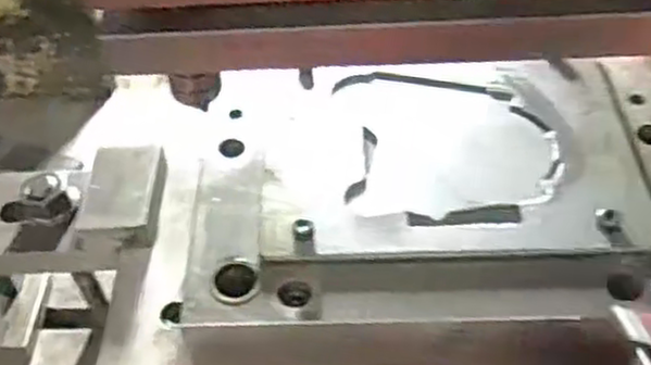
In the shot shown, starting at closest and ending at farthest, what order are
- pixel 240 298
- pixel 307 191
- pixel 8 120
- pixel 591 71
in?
pixel 240 298 < pixel 307 191 < pixel 591 71 < pixel 8 120

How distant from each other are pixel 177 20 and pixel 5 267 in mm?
336

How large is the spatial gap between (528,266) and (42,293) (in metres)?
0.43

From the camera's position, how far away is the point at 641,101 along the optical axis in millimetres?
562

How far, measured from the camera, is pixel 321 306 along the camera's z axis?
455 mm

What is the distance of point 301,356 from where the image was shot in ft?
1.58

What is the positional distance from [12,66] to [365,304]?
57.3 centimetres

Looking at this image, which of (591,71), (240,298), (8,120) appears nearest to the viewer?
(240,298)

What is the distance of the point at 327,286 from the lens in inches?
18.26

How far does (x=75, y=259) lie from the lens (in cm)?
56.2

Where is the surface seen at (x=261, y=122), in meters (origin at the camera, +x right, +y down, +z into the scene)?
(-0.045, -0.042, 0.558)

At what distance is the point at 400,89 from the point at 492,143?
0.08m

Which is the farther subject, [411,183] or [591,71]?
[591,71]

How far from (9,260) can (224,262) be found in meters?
0.19

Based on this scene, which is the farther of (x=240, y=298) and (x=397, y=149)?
(x=397, y=149)

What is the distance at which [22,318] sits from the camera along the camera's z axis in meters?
0.67

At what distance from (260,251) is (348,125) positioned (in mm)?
120

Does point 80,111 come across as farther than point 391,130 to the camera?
Yes

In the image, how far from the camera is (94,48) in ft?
2.82

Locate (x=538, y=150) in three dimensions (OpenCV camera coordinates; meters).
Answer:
(0.138, -0.021, 0.527)

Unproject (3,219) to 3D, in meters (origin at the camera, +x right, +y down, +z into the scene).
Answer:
(-0.236, 0.027, 0.579)

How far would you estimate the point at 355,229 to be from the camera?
48.7 centimetres

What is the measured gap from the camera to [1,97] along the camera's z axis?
879 mm
